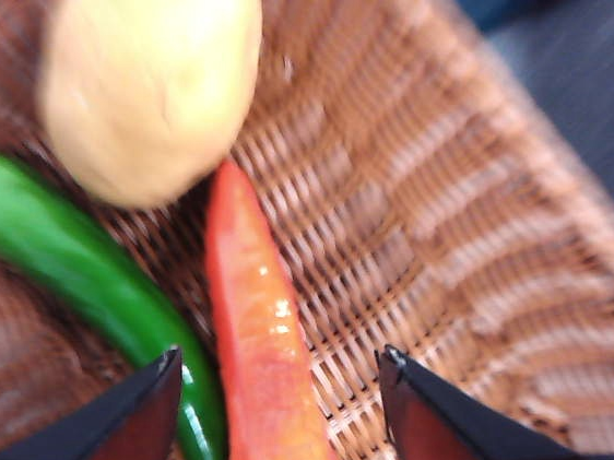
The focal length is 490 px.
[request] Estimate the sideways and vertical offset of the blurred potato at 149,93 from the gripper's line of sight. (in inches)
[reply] The offset is 1.6 inches to the left and 2.6 inches up.
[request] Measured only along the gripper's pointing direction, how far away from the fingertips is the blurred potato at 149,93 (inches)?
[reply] 1.6 inches forward.
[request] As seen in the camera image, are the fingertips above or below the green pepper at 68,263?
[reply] The fingertips appear below the green pepper at 68,263 in the camera image.
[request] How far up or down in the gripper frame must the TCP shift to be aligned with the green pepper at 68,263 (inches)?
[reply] Jog 0.6 inches up.
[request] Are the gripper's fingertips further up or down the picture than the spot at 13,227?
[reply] The gripper's fingertips are further down in the picture.
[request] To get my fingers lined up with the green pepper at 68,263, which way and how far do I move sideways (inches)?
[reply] Approximately 2.8 inches to the left.
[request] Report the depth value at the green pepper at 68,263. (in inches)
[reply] Approximately 6.4 inches.
